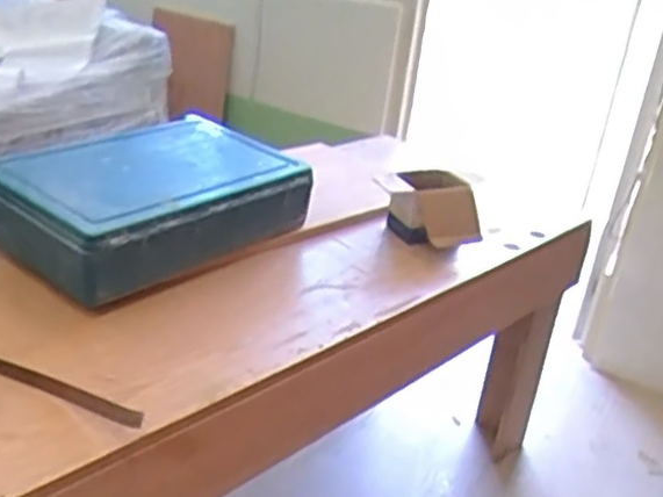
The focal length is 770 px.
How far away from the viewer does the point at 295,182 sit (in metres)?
1.353

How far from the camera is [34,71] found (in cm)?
232.3

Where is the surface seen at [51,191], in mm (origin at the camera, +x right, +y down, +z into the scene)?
(-432, -89, 1188)

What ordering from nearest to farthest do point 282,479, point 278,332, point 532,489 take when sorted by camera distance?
1. point 278,332
2. point 282,479
3. point 532,489

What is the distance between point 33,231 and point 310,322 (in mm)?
436

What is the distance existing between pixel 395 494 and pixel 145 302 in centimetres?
90.9

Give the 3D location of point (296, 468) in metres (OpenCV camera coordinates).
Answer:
(-0.080, 0.508, 1.779)

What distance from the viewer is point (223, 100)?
270.8cm

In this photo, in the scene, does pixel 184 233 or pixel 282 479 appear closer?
pixel 184 233

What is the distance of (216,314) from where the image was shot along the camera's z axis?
1135 mm

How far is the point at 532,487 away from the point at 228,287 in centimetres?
112.3

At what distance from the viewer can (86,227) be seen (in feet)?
3.460

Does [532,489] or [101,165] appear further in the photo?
[532,489]

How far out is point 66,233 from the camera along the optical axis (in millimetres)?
1062

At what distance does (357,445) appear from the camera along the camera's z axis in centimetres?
197.0

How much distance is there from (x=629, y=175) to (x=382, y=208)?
1145mm

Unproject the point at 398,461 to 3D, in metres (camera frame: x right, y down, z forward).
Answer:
(0.171, 0.541, 1.961)

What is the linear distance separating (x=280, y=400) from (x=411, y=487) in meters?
0.944

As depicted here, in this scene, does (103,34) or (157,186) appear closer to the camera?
(157,186)

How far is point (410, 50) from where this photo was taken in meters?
2.217

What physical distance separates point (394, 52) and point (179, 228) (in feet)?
4.350

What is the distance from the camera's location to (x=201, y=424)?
95.7 centimetres

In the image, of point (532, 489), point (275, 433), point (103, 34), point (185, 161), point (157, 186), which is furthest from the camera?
point (103, 34)
